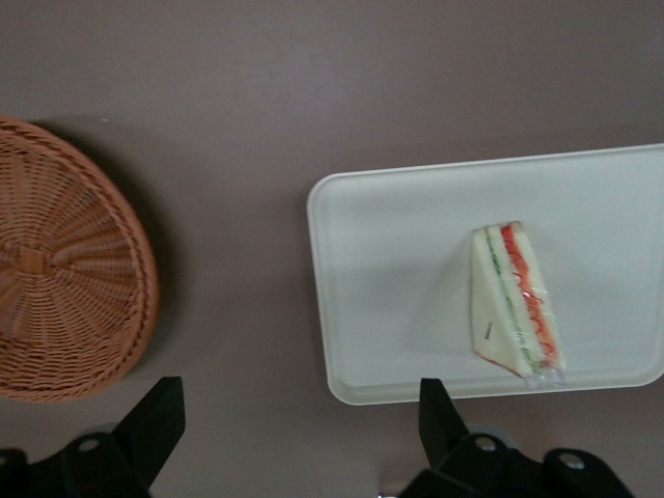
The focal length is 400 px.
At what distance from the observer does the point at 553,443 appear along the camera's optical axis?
0.484 m

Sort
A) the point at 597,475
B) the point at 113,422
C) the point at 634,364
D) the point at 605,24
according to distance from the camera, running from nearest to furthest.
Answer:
1. the point at 597,475
2. the point at 605,24
3. the point at 634,364
4. the point at 113,422

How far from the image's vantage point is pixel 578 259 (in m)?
0.414

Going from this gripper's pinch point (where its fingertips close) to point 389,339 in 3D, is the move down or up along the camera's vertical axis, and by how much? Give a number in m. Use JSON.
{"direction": "down", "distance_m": 0.043}

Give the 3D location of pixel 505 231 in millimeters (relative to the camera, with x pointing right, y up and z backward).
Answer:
(170, 22, -399)

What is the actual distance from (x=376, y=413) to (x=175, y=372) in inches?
9.51

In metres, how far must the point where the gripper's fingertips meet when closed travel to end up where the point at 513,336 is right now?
0.245

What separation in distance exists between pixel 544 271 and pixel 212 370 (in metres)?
0.384

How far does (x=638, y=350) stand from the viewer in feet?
1.452

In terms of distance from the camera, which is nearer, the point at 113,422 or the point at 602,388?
the point at 602,388

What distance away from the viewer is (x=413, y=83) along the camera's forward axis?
36.9cm

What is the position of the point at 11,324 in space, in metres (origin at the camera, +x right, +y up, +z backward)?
(-0.357, -0.077, -0.443)

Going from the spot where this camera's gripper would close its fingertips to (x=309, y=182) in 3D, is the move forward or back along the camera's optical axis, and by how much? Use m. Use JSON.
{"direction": "forward", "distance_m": 0.236}

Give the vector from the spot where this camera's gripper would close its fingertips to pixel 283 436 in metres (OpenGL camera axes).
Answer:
(-0.051, -0.172, -0.331)

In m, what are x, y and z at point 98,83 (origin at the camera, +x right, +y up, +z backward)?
(-0.223, 0.161, -0.377)

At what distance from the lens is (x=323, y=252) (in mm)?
420

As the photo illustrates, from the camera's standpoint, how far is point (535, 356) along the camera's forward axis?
0.335 metres

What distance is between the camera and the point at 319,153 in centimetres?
39.0

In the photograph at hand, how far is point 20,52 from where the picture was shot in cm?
37.2

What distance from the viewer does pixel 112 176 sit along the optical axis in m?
0.402

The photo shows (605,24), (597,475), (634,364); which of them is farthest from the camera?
(634,364)

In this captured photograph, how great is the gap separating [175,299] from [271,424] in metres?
0.192

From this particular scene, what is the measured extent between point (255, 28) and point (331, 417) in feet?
1.390

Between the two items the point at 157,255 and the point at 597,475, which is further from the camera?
the point at 157,255

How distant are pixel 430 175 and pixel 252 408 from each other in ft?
1.106

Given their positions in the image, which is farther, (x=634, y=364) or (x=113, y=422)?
(x=113, y=422)

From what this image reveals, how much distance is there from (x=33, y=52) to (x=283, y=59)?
23.2 cm
